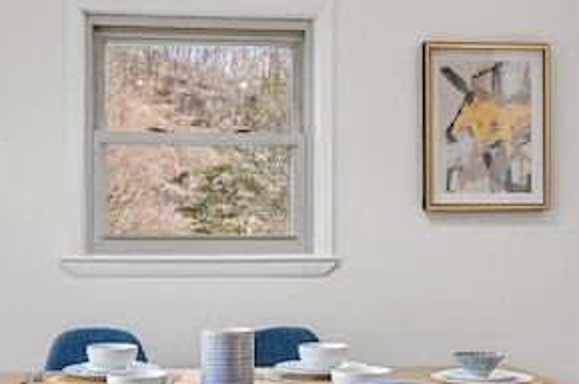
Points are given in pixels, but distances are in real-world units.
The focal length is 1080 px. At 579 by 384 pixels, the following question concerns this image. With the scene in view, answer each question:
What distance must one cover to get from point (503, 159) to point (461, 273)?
479 millimetres

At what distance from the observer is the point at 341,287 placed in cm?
420

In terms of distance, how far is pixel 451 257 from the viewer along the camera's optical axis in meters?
4.26

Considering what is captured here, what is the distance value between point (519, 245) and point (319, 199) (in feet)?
2.72

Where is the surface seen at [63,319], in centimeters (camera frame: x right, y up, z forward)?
(-85, -48, 405)

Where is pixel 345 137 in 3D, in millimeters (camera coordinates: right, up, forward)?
(218, 213, 4221)

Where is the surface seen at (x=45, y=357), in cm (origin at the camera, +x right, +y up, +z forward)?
(-92, -62, 404)

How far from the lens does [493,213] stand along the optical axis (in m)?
4.28

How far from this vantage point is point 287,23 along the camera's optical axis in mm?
4267

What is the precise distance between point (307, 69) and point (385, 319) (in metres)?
1.03

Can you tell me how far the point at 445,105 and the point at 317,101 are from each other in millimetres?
503

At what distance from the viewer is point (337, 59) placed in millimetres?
4232

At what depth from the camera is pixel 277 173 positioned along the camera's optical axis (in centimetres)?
431

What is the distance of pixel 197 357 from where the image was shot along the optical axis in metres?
4.12

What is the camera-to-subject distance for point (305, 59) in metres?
4.30

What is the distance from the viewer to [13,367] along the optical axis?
158 inches

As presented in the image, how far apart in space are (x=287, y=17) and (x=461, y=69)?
711 mm

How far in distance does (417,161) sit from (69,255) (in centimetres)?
139
